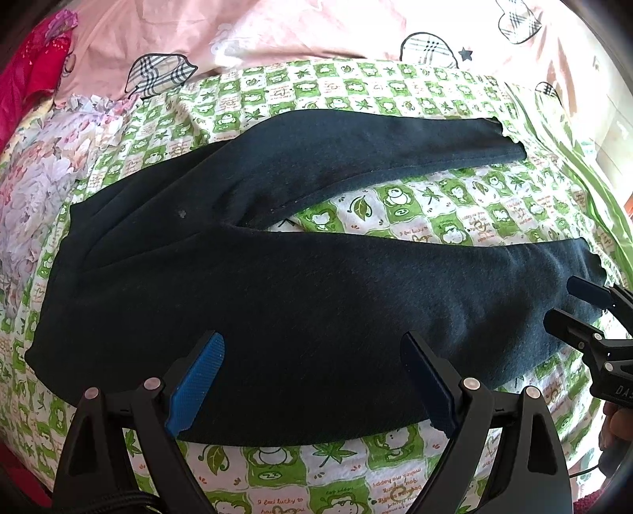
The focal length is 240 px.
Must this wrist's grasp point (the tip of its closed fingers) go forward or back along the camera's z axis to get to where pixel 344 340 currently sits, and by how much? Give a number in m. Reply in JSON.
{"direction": "forward", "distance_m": 0.023}

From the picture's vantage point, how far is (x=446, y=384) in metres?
0.069

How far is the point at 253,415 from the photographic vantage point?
0.131 m

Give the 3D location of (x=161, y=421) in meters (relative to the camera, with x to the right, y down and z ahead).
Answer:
(-0.045, 0.047, 0.051)

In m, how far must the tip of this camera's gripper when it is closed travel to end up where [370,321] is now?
0.050

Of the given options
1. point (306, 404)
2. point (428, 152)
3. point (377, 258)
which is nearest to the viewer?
point (306, 404)

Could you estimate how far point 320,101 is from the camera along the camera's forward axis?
300 millimetres

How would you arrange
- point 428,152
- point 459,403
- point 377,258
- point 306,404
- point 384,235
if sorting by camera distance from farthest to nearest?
1. point 428,152
2. point 384,235
3. point 377,258
4. point 306,404
5. point 459,403

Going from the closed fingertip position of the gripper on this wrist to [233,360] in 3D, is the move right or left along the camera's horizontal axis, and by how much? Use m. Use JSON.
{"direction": "left", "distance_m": 0.052}

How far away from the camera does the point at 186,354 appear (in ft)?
0.489

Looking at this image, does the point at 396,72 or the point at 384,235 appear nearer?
the point at 384,235

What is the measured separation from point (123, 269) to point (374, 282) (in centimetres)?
22.0

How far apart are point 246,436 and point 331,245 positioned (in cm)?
15.0

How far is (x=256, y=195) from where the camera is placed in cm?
22.0

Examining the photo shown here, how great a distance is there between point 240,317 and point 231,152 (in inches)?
6.60

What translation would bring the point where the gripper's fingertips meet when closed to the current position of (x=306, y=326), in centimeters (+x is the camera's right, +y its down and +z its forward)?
(-0.3, 0.6, 2.8)

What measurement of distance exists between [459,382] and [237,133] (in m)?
0.336

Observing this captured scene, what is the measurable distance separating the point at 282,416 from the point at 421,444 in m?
0.096

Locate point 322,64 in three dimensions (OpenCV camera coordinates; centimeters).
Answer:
(1.9, -35.0, 31.7)

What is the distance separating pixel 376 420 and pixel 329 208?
17.9 centimetres

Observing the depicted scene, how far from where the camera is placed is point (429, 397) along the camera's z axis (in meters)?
0.075

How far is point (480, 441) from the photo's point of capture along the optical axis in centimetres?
4.1

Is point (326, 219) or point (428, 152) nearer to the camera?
point (326, 219)

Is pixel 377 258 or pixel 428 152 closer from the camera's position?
pixel 377 258

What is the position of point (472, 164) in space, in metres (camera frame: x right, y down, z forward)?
(0.211, -0.132, 0.247)

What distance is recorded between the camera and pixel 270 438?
12.4 cm

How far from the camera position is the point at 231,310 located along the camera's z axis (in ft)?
0.537
